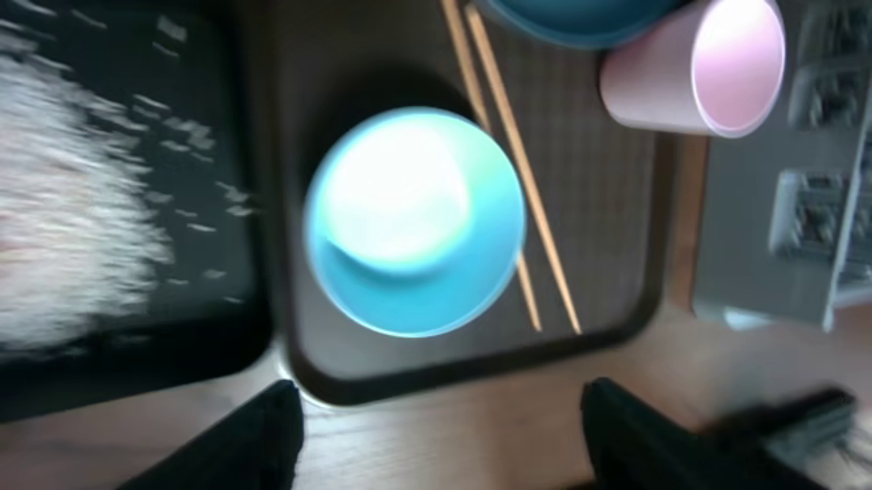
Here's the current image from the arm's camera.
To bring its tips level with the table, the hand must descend 18.2cm.
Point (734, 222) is 2.4cm above the table.
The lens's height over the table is 26.1cm.
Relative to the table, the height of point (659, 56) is 5.2cm.
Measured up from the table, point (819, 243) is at 8.2cm.
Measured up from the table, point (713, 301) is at 1.8cm.
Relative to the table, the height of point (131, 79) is 0.0cm.
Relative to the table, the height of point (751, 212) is 3.5cm.
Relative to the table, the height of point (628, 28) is 3.7cm.
